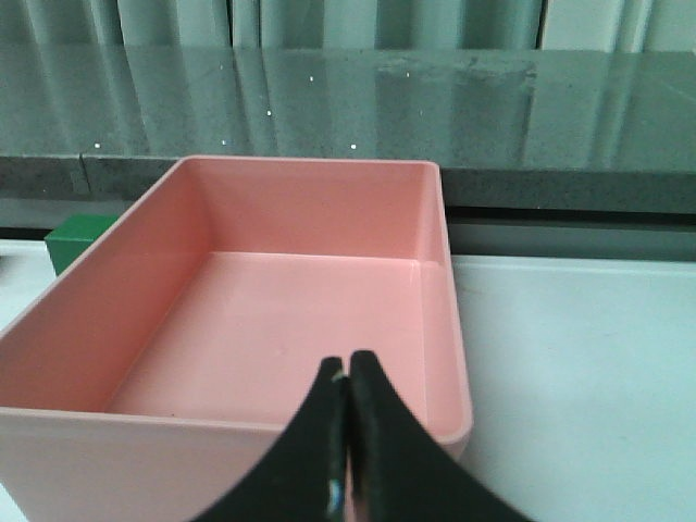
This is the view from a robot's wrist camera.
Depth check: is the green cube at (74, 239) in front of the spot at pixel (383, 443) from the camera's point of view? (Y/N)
N
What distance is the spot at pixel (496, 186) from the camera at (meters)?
0.501 meters
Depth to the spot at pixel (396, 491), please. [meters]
0.066 meters
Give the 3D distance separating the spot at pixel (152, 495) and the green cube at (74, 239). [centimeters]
29.6 centimeters
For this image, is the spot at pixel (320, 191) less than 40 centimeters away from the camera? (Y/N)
N
